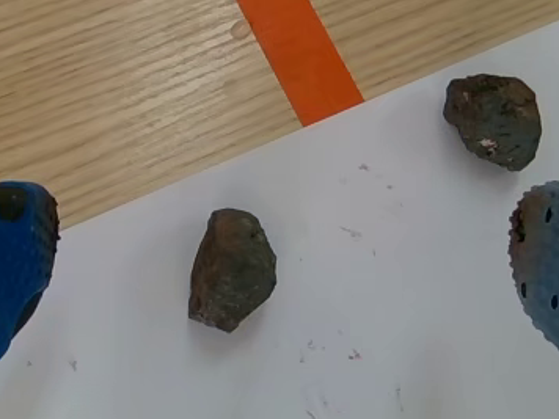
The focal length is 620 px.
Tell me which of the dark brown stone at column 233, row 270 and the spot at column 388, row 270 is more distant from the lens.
The spot at column 388, row 270.

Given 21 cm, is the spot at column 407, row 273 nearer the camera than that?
Yes.

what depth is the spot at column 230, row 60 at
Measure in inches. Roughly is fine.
7 in.

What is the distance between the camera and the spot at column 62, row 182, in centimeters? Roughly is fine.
15 cm.

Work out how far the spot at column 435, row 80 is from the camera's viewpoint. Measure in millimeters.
179 mm.

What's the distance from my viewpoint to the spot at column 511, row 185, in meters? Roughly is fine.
0.17 m.

